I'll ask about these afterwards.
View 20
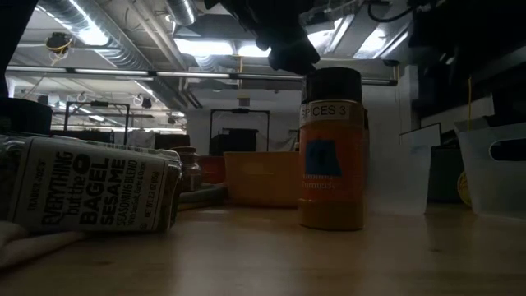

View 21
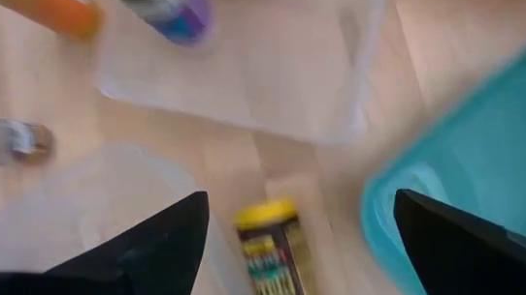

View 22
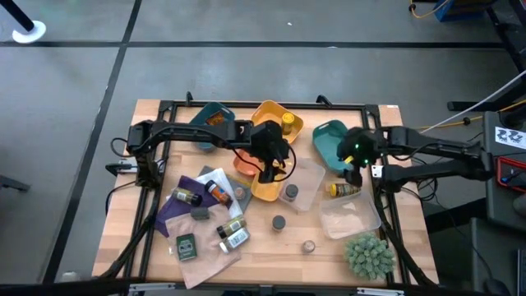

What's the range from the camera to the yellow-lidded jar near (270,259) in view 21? 217 millimetres.
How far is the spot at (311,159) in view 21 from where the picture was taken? 261 millimetres.
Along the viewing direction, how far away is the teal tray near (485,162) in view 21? 234 millimetres.
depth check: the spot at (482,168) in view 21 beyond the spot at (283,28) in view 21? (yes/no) No.
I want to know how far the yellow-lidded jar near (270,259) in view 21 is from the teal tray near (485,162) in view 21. 178 millimetres.
